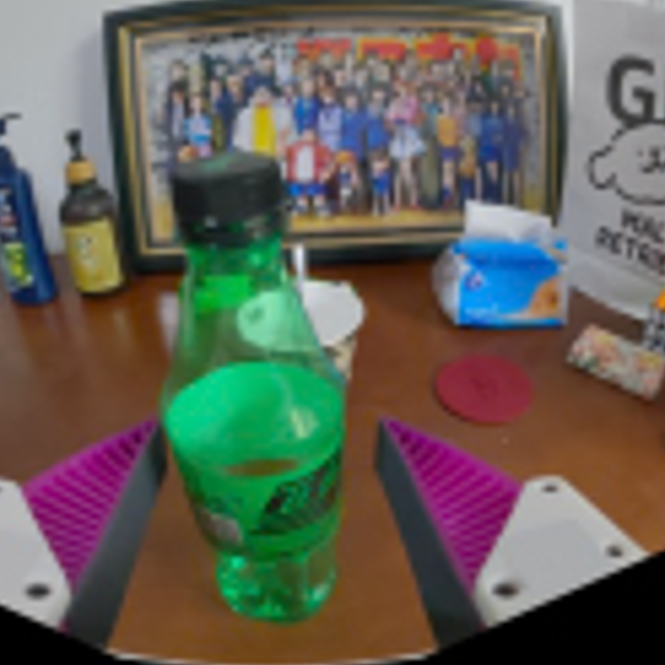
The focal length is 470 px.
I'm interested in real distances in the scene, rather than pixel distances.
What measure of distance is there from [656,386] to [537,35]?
47.2 cm

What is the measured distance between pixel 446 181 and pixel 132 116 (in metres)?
0.417

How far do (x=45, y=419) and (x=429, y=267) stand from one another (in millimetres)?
482

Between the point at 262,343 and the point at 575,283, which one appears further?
the point at 575,283

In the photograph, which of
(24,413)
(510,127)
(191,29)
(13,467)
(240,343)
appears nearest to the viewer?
(240,343)

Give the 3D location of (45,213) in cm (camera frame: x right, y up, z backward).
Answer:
(-44.3, 17.2, -62.0)

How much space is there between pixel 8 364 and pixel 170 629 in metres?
0.351

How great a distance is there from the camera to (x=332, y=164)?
1.855 feet

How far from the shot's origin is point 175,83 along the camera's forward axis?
510 mm

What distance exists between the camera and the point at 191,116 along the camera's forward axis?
52.7 cm

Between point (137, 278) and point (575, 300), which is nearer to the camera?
point (575, 300)

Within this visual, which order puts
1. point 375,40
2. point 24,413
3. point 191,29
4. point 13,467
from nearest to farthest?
point 13,467 < point 24,413 < point 191,29 < point 375,40

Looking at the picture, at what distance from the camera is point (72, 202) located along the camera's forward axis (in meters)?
0.476

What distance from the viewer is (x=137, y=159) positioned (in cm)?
53.5

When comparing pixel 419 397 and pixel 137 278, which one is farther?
pixel 137 278

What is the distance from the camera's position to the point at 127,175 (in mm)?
534

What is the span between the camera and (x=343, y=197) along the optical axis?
584 mm

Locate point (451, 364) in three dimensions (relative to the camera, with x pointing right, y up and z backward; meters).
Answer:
(0.113, -0.033, -0.441)

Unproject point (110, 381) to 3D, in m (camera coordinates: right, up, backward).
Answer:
(-0.209, -0.053, -0.418)

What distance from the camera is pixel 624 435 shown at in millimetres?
342

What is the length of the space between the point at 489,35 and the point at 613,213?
0.289 metres

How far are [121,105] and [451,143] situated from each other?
16.84 inches

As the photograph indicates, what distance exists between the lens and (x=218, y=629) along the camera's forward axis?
0.231m
